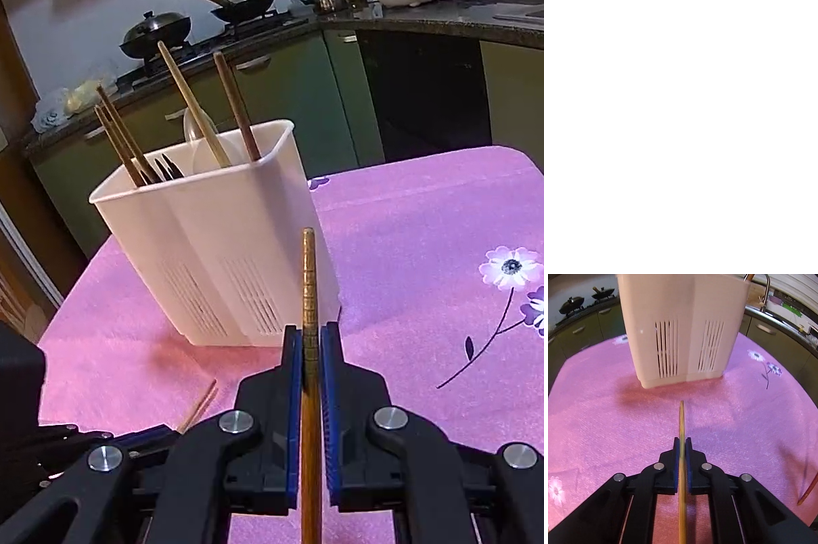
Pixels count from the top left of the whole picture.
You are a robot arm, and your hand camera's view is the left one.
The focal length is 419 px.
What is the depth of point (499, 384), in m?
0.237
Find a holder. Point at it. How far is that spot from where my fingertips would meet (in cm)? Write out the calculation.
Where the fingertips would meet: pixel (307, 354), depth ≈ 12.9 cm
Holder: pixel (213, 240), depth ≈ 25.7 cm
Forward = object depth − fingertip depth = 25.7 − 12.9 = 12.8 cm
Right of the fingertips ≈ -5.8 cm
Down from the fingertips ≈ -3.6 cm
Distance = √(forward² + right² + down²) = √(12.8² + (-5.8)² + (-3.6)²) = 14.5 cm
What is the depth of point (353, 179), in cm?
50.9
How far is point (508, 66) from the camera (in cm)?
77.4
